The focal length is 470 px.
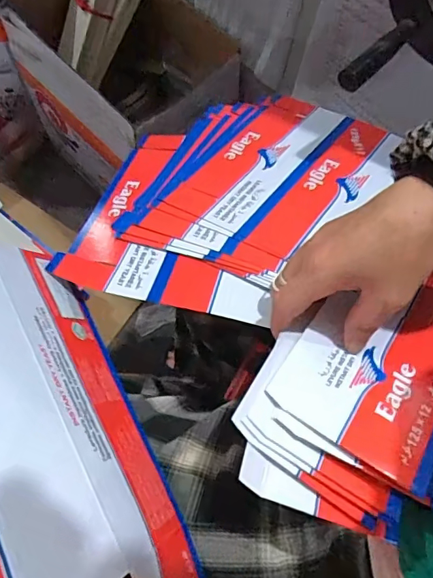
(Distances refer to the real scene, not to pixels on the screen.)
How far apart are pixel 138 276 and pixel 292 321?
0.441 feet

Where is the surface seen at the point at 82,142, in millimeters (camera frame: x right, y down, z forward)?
(-262, -288, 900)

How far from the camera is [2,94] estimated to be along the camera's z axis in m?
1.077

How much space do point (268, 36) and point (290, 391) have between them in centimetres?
61.3

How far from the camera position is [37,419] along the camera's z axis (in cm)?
28.3

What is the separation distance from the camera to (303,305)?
0.319m

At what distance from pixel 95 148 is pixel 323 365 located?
700mm

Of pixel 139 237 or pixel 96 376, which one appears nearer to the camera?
pixel 96 376

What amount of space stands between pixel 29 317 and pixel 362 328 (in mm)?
226

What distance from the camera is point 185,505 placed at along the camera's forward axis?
369 millimetres

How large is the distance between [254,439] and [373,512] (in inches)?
3.18

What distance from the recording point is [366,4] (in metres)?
0.571

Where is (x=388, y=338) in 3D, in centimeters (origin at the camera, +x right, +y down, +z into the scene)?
(12.3, 3.4, 34.6)

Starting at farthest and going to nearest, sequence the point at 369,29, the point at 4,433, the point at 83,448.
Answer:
the point at 369,29, the point at 83,448, the point at 4,433

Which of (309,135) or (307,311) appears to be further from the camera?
(309,135)

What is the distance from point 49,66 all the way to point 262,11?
373 mm

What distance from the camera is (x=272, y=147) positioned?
0.489m

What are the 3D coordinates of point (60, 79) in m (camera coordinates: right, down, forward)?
(-0.269, -0.361, 0.783)

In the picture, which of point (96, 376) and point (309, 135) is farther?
point (309, 135)

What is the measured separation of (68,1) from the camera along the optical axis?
32.94 inches

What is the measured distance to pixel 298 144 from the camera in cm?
49.0

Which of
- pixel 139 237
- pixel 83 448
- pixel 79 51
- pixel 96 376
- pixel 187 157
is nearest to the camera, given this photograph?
pixel 83 448

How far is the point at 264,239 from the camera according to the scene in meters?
0.405
